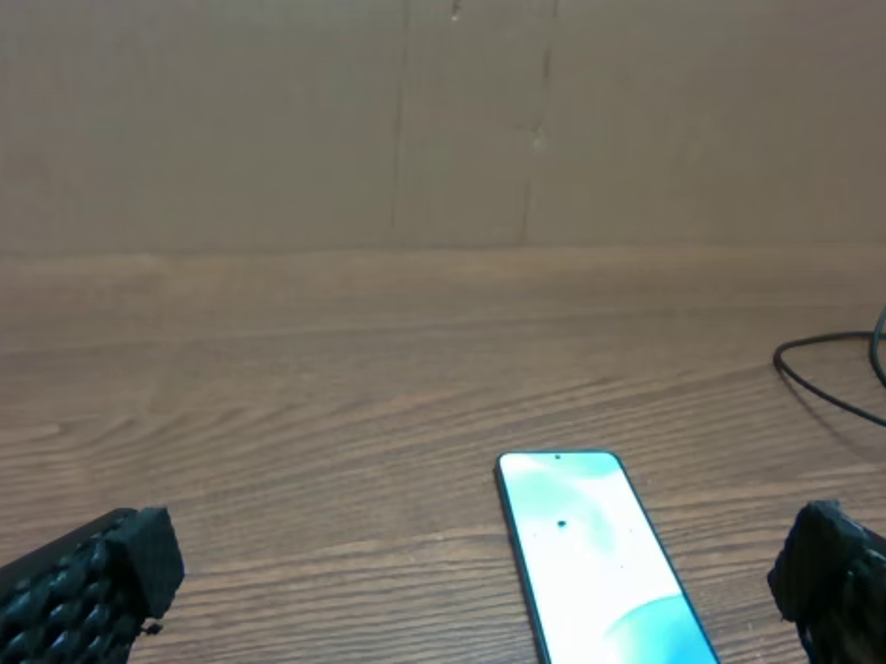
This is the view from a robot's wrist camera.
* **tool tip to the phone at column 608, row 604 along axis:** 4.8 inches
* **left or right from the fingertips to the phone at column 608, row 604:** Right
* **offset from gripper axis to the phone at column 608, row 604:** 2.8 inches right; 6.4 inches down
